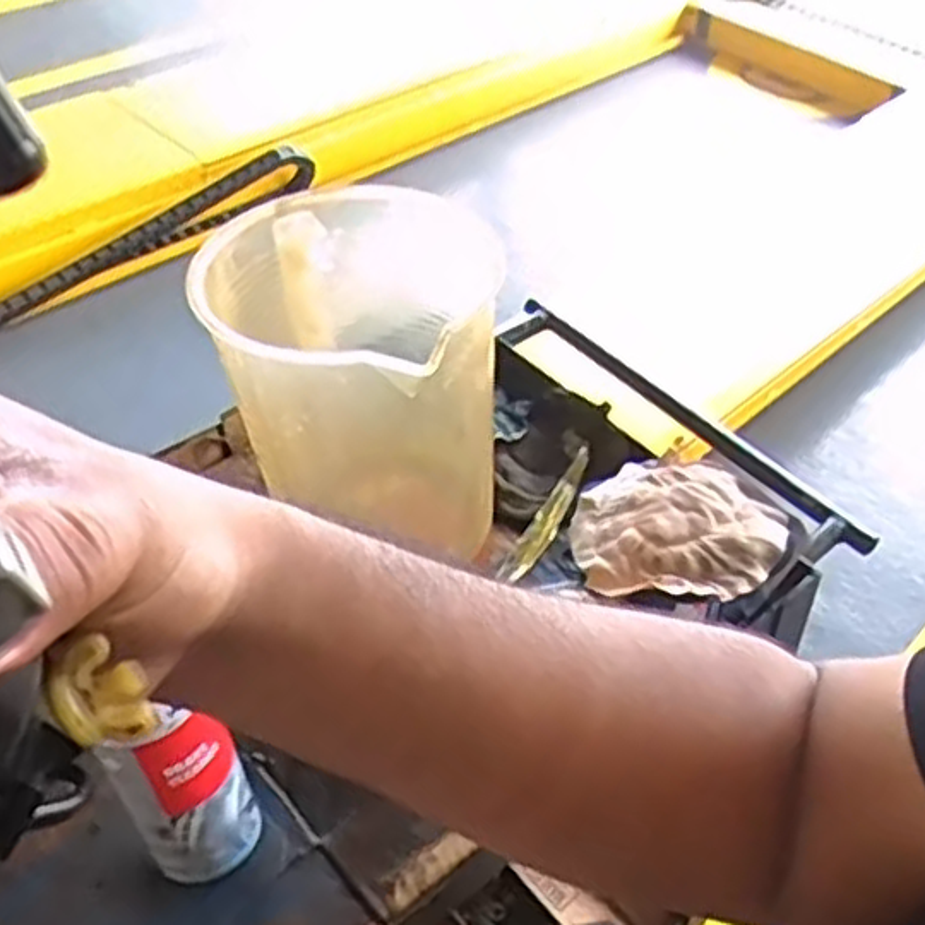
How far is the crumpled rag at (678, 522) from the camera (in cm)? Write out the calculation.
Endpoints: (567, 529), (790, 534)
Actual size ~ 16.6 cm
Apparent size = sqrt((790 - 567)**2 + (534 - 529)**2) = 223 px
Focal length ~ 1010 px
Depth = focal length * actual size / apparent size = 1010 * 16.6 / 223 = 75.2 cm
